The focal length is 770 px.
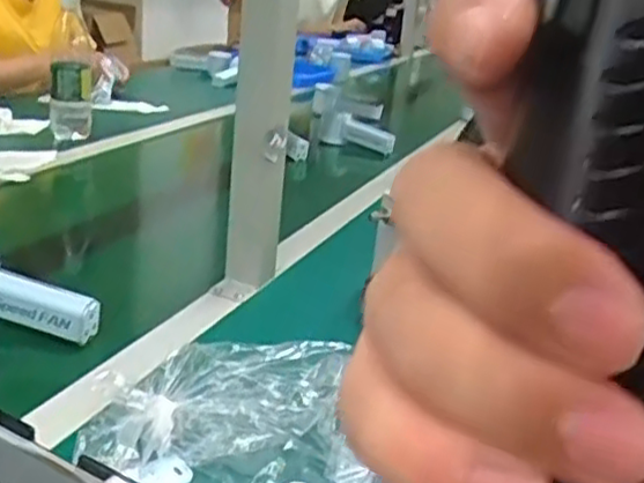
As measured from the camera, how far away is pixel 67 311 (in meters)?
0.637

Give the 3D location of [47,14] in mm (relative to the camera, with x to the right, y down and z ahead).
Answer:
(-506, -420, 1418)

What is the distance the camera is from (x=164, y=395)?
1.812 feet

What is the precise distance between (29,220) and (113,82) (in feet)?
0.973

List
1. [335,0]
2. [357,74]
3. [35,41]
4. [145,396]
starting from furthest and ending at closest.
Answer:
[335,0] → [357,74] → [35,41] → [145,396]

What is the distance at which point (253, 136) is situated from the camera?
2.323 ft

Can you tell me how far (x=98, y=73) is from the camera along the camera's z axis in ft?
4.501

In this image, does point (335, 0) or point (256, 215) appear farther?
point (335, 0)

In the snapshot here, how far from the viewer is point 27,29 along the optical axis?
1.414 meters

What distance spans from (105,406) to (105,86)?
3.198 feet

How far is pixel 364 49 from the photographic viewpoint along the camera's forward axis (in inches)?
85.02

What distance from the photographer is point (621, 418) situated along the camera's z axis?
112 mm

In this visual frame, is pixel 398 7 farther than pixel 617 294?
Yes

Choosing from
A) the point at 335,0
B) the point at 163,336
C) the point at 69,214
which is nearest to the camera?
the point at 163,336

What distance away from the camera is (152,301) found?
1.672 meters

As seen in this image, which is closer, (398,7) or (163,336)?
(163,336)

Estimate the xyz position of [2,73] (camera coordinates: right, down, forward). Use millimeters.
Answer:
(-521, -275, 1254)

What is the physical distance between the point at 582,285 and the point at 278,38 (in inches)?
23.77

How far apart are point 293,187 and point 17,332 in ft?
2.288

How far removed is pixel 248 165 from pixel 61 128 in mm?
575

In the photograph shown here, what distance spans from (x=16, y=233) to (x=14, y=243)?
0.019 metres

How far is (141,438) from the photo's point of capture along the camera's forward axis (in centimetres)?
49.0

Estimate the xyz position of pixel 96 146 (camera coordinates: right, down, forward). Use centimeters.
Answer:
(-34.3, -14.5, 117.0)
